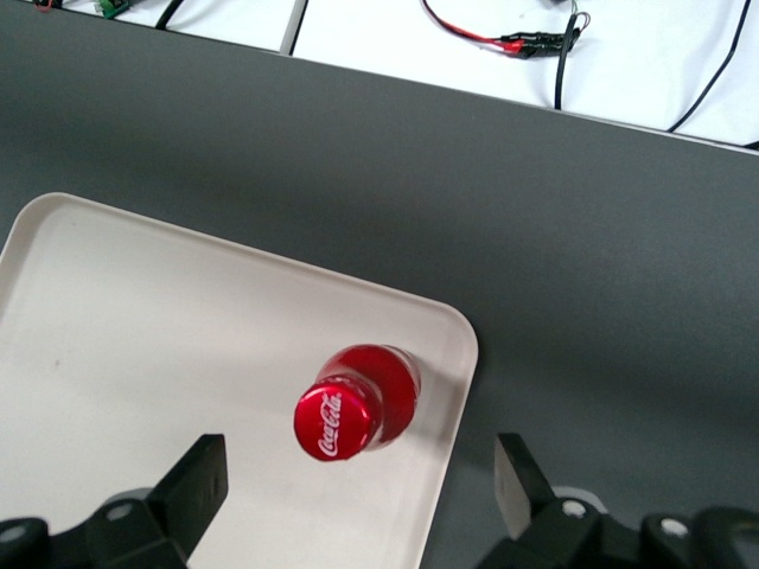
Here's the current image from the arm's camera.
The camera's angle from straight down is 10°.
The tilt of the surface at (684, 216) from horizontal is 0°.
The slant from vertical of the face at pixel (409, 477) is 89°.
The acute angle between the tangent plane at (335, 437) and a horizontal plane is 9°.
